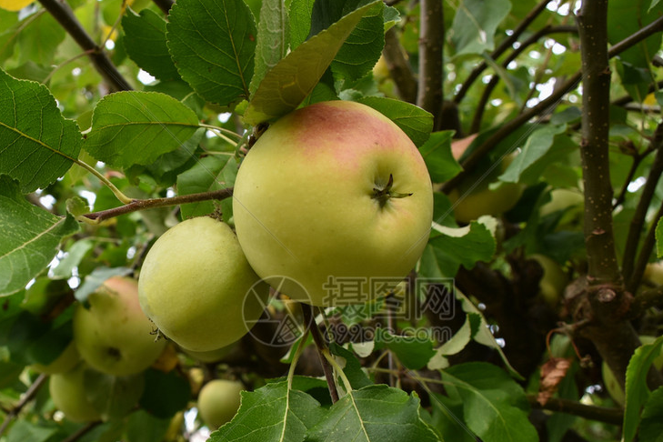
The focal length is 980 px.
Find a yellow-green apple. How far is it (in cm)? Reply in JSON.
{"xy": [334, 204], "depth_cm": 34.0}
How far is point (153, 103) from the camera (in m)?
0.378
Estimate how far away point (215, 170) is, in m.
0.425
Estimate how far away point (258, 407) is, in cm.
37.2
